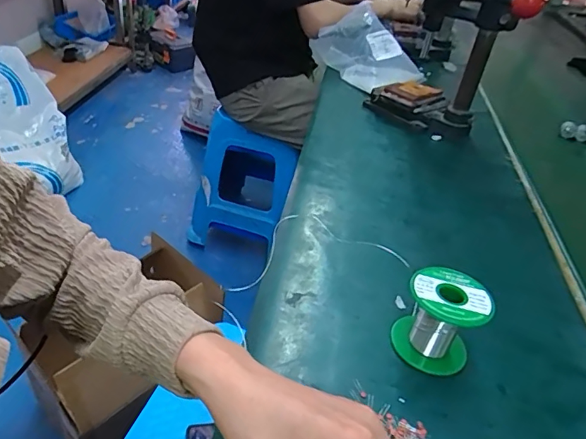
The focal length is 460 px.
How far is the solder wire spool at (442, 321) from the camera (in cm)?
43.0
